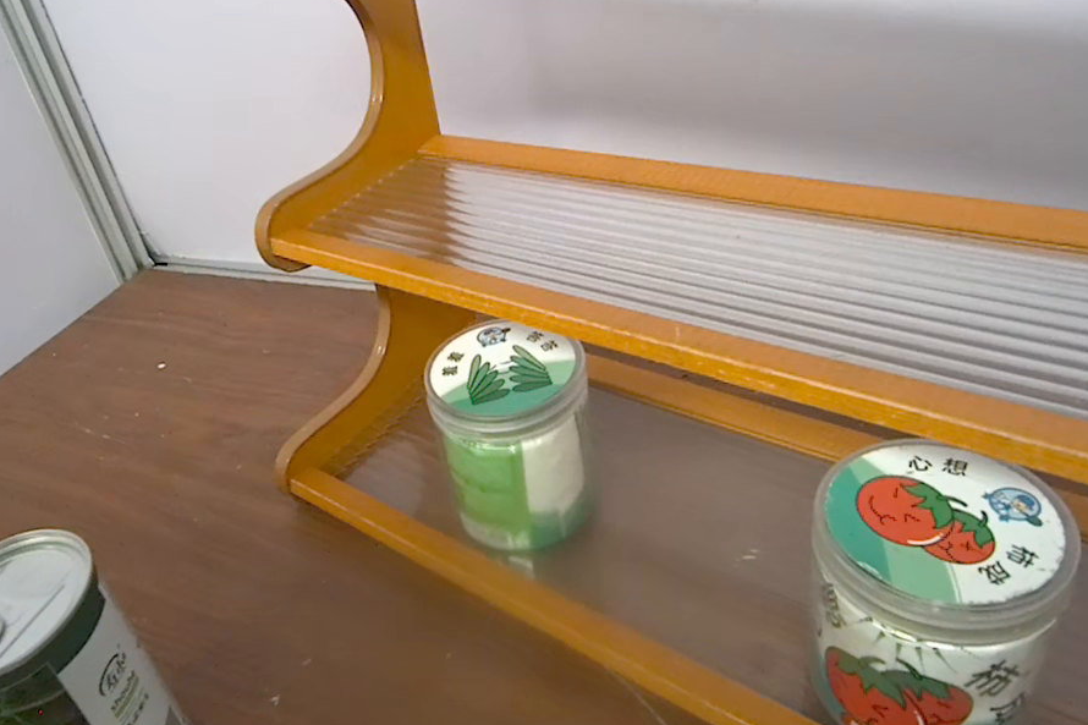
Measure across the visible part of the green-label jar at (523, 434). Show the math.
True size ≈ 7.3 cm
Opposite edges: (441, 440), (585, 431)
Size in the image = √((585 - 441)² + (440 - 431)²) = 144 px
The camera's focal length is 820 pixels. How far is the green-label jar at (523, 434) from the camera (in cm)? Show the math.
Distance = focal length × true size / size in the image = 820 × 7.3 / 144 = 41.6 cm
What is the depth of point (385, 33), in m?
0.465
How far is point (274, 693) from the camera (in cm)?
42.2
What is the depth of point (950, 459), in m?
0.316
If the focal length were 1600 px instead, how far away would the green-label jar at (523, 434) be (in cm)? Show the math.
Distance = focal length × true size / size in the image = 1600 × 7.3 / 144 = 81.1 cm
